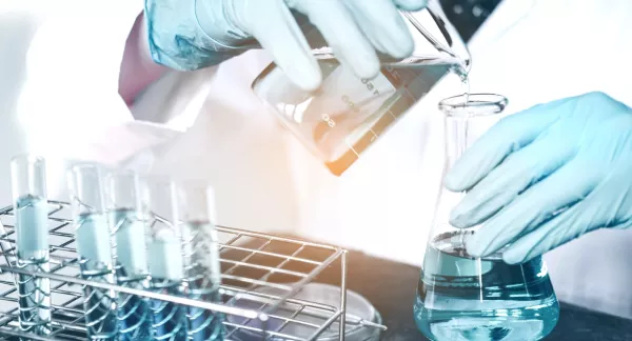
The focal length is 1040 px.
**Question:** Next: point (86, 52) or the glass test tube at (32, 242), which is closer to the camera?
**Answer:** the glass test tube at (32, 242)

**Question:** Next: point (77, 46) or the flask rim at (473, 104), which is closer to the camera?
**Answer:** the flask rim at (473, 104)

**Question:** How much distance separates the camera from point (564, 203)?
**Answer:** approx. 62.5 cm

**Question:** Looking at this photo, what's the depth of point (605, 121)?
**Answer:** approx. 63.3 cm

